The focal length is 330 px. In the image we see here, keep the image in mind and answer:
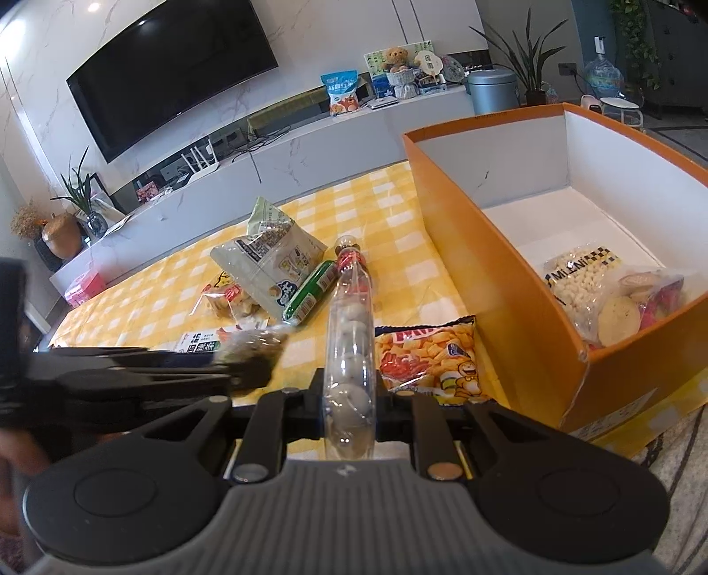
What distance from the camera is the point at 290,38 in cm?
134.6

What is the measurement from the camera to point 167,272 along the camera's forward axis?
1.770 feet

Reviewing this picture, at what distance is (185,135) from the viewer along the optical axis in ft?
5.360

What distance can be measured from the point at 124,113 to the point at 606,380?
2.197 metres

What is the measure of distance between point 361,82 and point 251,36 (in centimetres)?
65.4

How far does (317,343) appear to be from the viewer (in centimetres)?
29.7

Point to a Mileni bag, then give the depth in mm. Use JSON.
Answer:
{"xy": [581, 279], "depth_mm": 217}

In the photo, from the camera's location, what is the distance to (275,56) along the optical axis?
140.7 centimetres

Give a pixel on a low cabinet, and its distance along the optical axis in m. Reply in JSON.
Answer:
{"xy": [309, 146], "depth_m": 1.535}

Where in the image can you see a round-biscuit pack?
[636, 301]

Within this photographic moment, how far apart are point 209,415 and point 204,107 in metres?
2.001

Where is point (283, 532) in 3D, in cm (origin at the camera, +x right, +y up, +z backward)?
(-1.1, -3.8, -4.3)

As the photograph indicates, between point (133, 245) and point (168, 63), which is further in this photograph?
point (133, 245)

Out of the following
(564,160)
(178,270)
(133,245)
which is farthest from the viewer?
(133,245)

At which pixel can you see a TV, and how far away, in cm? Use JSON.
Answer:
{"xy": [171, 70], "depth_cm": 128.6}

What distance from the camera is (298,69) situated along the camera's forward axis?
1.474 m

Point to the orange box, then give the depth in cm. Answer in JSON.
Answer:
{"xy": [495, 283], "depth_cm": 17.0}

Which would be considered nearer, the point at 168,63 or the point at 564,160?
the point at 564,160

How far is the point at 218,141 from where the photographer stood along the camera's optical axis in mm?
1687

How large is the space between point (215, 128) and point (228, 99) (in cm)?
19.2

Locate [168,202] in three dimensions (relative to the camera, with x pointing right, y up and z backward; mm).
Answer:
(-1021, 541, -1632)

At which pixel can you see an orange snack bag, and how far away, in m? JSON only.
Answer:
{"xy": [432, 358], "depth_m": 0.205}

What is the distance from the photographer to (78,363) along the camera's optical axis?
6.22 inches
